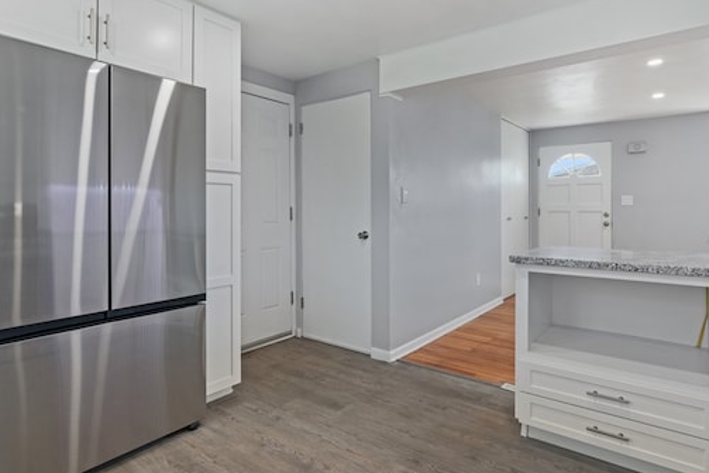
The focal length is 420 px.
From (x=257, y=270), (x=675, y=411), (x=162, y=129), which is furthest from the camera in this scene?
(x=257, y=270)

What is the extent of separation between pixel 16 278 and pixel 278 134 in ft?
7.98

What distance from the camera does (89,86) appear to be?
190 centimetres

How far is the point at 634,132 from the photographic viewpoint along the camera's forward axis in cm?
541

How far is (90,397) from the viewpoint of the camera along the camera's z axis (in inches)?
77.1

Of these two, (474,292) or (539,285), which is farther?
(474,292)

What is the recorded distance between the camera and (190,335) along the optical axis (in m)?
2.32

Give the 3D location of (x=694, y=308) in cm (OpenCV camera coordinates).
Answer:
(167, 35, 202)

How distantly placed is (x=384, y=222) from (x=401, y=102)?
993mm

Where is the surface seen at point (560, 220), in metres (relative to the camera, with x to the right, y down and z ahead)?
(3.03, -0.23, 6.07)

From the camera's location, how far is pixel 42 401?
1.82 m

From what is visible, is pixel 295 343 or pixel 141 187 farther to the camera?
pixel 295 343

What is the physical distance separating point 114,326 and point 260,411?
3.29ft

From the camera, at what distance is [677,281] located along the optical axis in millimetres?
1779

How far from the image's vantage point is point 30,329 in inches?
70.8

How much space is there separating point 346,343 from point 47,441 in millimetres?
2194

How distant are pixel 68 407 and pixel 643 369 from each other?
2.56 meters

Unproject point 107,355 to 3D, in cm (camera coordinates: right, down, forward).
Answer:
(-112, 54, 201)

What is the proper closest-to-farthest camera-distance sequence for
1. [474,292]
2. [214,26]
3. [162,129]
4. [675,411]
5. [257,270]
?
1. [675,411]
2. [162,129]
3. [214,26]
4. [257,270]
5. [474,292]

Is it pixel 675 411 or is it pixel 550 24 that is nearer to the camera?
pixel 675 411

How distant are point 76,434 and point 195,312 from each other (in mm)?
695

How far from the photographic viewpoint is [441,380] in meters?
3.00

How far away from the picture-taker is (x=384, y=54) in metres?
3.19
